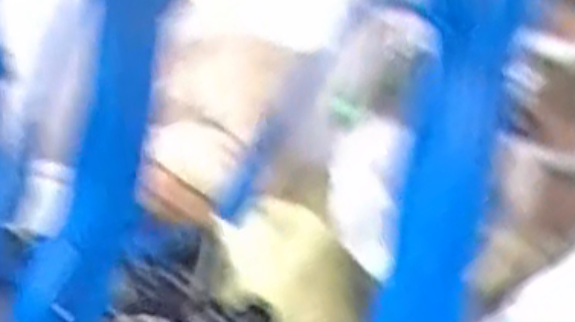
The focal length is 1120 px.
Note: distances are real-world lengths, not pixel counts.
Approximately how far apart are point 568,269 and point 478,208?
2099mm

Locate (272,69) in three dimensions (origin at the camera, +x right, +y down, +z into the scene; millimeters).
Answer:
(-36, -208, 2584)

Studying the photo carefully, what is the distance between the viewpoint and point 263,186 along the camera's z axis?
288.7 cm

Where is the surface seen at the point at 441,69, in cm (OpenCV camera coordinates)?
(8.1, -4.9, 61.9)

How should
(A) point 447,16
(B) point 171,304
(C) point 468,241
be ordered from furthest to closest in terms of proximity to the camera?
1. (B) point 171,304
2. (C) point 468,241
3. (A) point 447,16

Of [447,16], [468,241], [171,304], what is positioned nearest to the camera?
[447,16]

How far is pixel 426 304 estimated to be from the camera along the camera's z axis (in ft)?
2.240

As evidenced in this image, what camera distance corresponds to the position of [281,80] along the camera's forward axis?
8.641ft

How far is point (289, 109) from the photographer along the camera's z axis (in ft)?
8.870

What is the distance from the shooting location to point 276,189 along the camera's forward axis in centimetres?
289.7

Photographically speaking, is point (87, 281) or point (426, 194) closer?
point (426, 194)

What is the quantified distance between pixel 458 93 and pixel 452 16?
41mm

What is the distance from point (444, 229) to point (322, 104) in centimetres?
199.4

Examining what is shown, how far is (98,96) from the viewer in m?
0.722

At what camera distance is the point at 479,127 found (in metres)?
0.635

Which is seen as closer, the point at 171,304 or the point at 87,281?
the point at 87,281

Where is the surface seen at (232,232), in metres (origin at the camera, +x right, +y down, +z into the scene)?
(-0.144, 0.187, 2.941)

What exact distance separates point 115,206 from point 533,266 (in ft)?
6.610

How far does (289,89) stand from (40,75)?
1970 mm

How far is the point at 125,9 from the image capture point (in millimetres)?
674

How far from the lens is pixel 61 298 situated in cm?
79.9

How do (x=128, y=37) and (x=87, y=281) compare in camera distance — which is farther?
(x=87, y=281)
